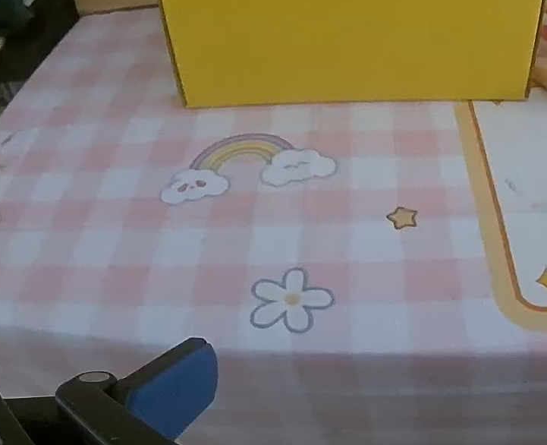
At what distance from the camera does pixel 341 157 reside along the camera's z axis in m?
0.339

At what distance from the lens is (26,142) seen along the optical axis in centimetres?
40.3

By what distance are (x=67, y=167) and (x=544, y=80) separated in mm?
337

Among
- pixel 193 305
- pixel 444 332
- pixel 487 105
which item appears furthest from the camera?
pixel 487 105

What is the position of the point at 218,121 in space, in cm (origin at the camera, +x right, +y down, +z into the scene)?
(-3.8, -6.7, 38.1)

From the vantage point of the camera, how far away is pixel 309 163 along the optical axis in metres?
0.338

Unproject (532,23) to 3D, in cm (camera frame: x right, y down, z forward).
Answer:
(15.6, -12.5, 30.8)

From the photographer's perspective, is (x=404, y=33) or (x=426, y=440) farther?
(x=404, y=33)

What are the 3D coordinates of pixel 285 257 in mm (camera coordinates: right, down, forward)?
(6, 18, 292)

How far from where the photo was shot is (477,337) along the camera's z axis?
0.241 meters

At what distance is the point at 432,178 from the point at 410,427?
141 mm

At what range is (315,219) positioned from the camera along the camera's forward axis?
307 millimetres

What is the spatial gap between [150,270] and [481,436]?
0.191 metres

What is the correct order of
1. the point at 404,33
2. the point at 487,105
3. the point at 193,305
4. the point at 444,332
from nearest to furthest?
the point at 444,332, the point at 193,305, the point at 404,33, the point at 487,105

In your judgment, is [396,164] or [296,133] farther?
[296,133]

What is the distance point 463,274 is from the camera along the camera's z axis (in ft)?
0.874

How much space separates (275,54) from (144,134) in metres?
0.106

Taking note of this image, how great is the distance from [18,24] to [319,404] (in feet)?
1.536

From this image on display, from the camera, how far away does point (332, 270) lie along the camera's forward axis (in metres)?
0.282

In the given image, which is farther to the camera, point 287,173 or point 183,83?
point 183,83

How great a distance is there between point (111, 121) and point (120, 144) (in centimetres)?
3.3

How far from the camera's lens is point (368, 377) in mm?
247

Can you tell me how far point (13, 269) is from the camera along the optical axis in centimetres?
31.5
